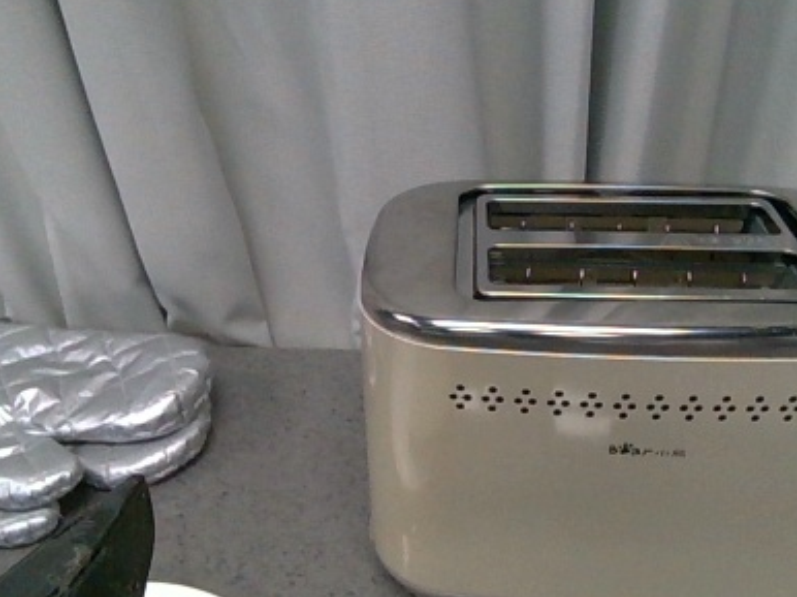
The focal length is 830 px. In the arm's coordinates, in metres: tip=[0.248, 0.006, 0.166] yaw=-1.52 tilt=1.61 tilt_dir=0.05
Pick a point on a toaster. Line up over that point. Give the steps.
Toaster: at (657, 531)
Where the gripper would land: below the image
Gap right in the image ≈ 0.095 m
Gap up in the image ≈ 0.198 m
Image right, in the arm's axes = (cos(yaw), sin(yaw)) = (cos(-1.52), sin(-1.52)) = (0.051, -0.999)
Image up, in the arm's axes = (-sin(yaw), cos(yaw)) = (0.999, 0.051)
Move = gap right · image right + gap up · image up = 0.095 · (0.051, -0.999) + 0.198 · (0.999, 0.051) = (0.203, -0.085) m
New position = tip + move = (0.248, 0.006) + (0.203, -0.085) = (0.451, -0.079) m
Length of the move = √(0.203² + (-0.085)²) = 0.220 m
Already lined up (within 0.02 m)? 0.220 ≥ 0.02, so no
